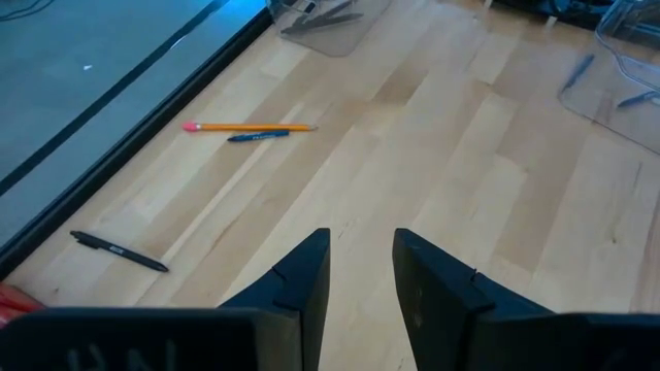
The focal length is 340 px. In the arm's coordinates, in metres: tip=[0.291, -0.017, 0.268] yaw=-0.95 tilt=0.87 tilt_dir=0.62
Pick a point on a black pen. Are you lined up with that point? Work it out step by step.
Black pen: pixel (88, 240)
Going straight down, the gripper lands at: (346, 339)
Gap right in the image ≈ -0.322 m
Gap up in the image ≈ 0.115 m
Image right, in the arm's axes = (cos(yaw), sin(yaw)) = (cos(-0.95), sin(-0.95)) = (0.582, -0.813)
Image up, in the arm's axes = (-sin(yaw), cos(yaw)) = (0.813, 0.582)
Move = gap right * image right + gap up * image up = -0.322 * (0.582, -0.813) + 0.115 * (0.813, 0.582) = (-0.094, 0.329) m
Goal = tip + move = (0.291, -0.017) + (-0.094, 0.329) = (0.197, 0.312) m
Distance to move = sqrt((-0.094)^2 + 0.329^2) = 0.342 m
Lined up (within 0.02 m)? 0.342 >= 0.02, so no
